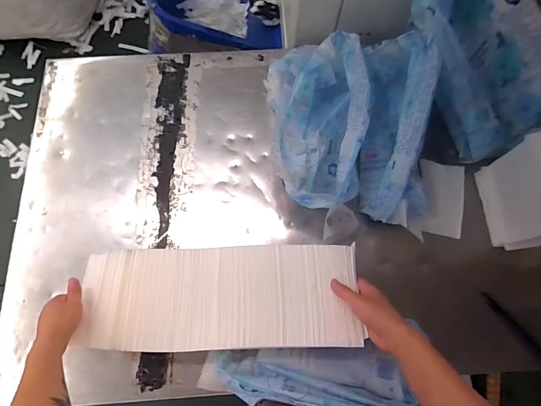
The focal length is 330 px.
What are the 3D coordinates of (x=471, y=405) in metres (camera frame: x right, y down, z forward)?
(0.203, 0.205, 0.333)

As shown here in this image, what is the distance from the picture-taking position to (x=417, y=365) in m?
0.38

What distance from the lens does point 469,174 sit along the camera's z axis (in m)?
0.66

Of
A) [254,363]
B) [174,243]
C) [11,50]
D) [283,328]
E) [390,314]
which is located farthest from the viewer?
[11,50]

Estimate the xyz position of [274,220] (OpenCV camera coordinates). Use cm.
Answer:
(0.9, 3.5, 65.2)

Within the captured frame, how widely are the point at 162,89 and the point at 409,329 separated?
2.177 ft

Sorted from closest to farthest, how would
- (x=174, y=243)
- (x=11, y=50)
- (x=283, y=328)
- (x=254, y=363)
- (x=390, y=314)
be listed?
(x=390, y=314) < (x=283, y=328) < (x=254, y=363) < (x=174, y=243) < (x=11, y=50)

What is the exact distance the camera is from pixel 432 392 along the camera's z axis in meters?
0.36

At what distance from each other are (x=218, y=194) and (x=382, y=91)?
0.39 m

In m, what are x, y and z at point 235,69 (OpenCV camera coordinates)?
(-0.078, -0.302, 0.740)

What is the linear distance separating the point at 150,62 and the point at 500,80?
2.340ft

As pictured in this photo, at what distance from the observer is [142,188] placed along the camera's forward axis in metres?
0.66

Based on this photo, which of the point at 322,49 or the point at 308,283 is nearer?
the point at 308,283

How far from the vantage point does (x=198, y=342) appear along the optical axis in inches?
19.15

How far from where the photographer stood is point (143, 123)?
70.4 cm

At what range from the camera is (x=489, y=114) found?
580 mm

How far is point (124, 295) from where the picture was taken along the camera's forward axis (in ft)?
1.69

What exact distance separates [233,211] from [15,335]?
1.444 feet

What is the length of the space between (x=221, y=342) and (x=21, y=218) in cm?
47.5

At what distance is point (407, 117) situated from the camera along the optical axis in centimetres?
54.0

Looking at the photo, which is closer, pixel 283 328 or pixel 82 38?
pixel 283 328

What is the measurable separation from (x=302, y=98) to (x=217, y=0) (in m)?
1.17

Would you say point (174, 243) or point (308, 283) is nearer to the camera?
point (308, 283)
